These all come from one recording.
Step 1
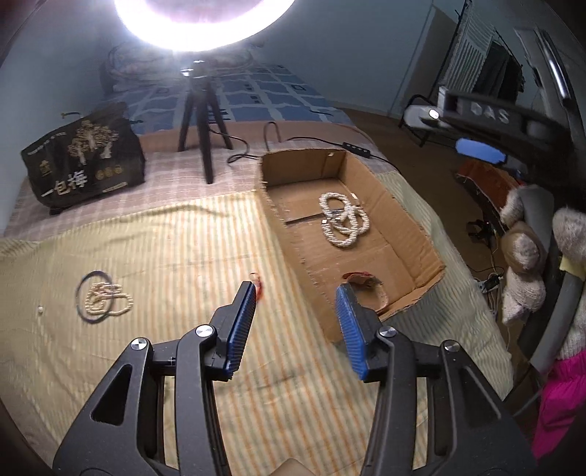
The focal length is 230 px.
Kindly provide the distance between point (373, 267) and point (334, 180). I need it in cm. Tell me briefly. Approximately 18.4 centimeters.
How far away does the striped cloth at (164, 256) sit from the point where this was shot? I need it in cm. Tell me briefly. Estimated at 25.1 centimeters.
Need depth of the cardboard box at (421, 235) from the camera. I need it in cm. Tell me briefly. 27.5 centimeters or so.
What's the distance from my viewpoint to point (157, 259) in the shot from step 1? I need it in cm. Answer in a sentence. I'd estimate 24.6 centimeters.
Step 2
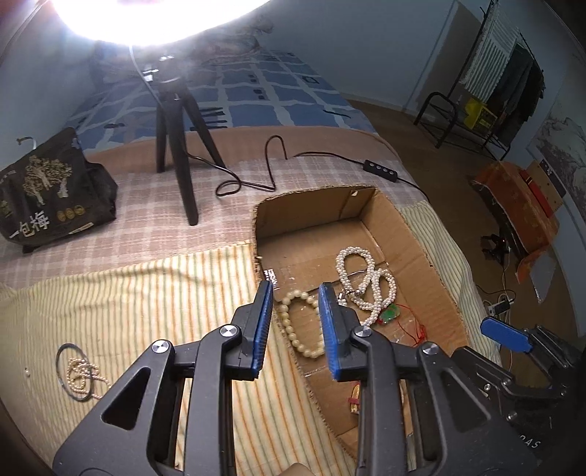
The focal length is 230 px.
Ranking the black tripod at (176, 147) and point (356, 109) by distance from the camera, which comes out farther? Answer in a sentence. Point (356, 109) is farther.
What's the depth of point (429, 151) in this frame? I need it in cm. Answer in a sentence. Point (429, 151) sits about 132.6 centimeters away.
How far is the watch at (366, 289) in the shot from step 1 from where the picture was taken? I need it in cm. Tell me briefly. About 26.7 centimeters from the camera.
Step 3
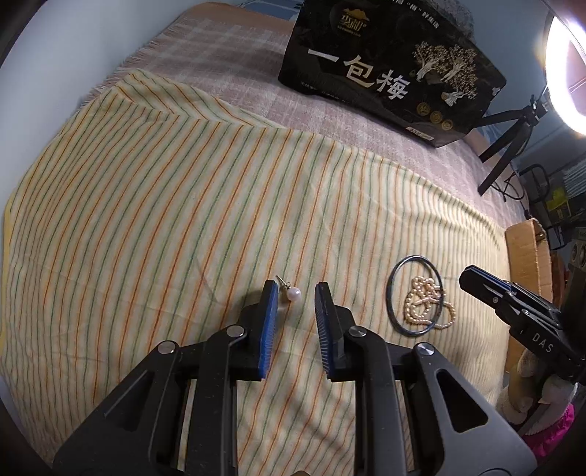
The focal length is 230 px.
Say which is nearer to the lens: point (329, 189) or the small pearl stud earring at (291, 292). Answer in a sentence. Pretty sure it's the small pearl stud earring at (291, 292).
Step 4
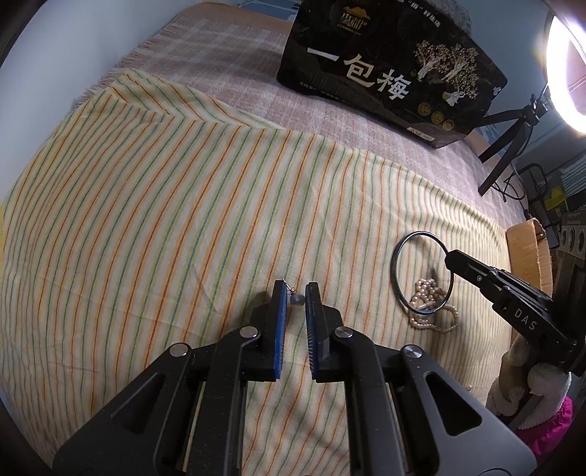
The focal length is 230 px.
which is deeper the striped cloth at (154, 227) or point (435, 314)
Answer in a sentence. That would be point (435, 314).
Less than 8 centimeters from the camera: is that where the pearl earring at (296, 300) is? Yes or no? No
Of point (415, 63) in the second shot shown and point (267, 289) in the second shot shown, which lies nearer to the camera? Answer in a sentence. Pretty sure it's point (267, 289) in the second shot shown.
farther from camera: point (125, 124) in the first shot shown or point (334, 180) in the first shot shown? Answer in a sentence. Point (334, 180) in the first shot shown, it's more distant.
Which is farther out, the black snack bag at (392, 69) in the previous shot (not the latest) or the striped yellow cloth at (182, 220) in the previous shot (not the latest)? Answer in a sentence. That's the black snack bag.
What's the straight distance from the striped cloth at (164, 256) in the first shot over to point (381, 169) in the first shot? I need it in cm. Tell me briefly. Roughly 46.4 centimeters in a straight line.
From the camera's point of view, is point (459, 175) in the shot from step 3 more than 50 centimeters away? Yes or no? No
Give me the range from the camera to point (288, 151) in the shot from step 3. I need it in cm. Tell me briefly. 16.5 centimeters.
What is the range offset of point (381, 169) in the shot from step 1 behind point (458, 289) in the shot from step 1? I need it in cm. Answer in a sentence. I'd say 17.6 centimeters.
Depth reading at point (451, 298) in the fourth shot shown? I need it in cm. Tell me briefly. About 17.7 centimeters.
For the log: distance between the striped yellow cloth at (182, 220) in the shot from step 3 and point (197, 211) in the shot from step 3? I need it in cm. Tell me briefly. Estimated: 1.1 centimeters.
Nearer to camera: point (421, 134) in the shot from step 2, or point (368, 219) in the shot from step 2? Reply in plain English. Point (368, 219) in the shot from step 2, by the look of it.
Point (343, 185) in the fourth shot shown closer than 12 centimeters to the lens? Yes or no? No
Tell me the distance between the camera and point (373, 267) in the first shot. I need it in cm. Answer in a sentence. I'd estimate 29.1 centimeters.
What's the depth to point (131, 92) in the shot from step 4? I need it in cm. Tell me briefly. Close to 12.8 centimeters.
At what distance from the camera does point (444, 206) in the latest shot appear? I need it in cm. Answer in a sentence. That's 20.9 centimeters.
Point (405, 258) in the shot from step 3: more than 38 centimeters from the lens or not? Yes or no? No
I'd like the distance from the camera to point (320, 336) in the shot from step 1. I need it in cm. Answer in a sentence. The camera is 22.9 centimeters from point (320, 336) in the shot from step 1.
